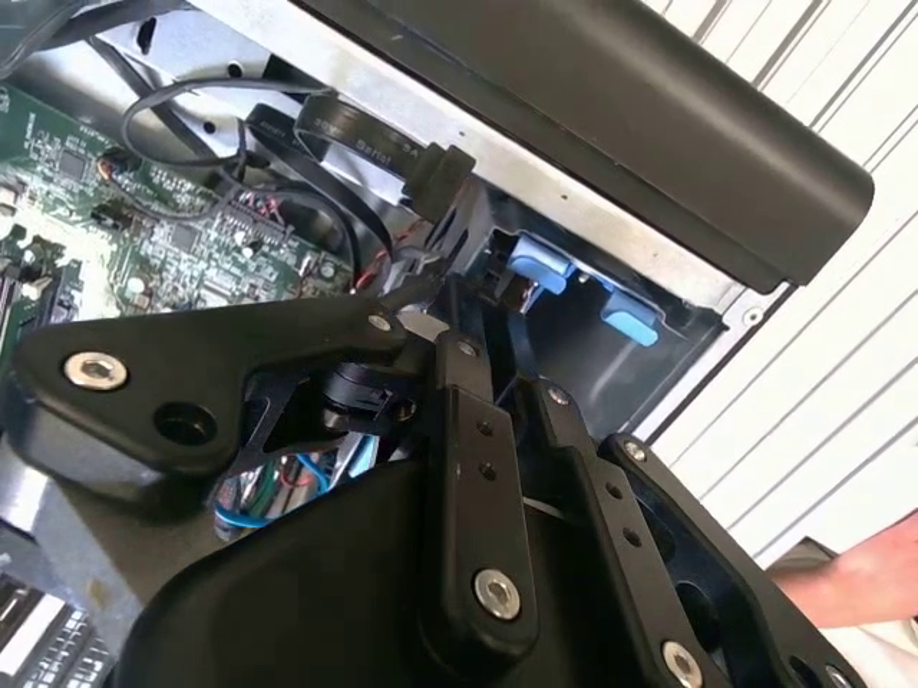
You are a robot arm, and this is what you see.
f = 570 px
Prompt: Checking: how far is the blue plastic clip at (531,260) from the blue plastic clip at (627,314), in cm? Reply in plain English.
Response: It comes to 3.1 cm.

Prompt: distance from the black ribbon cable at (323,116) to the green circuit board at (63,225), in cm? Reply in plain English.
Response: Around 25.8 cm, point to point.

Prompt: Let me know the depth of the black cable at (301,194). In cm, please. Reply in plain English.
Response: The black cable at (301,194) sits about 27.5 cm away.

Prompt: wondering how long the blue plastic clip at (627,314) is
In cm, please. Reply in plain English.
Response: It's 1.7 cm long.

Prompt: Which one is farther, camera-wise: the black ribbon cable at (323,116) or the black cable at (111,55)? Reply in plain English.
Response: The black cable is deeper.

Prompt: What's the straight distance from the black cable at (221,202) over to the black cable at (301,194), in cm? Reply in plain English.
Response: My estimate is 4.0 cm.

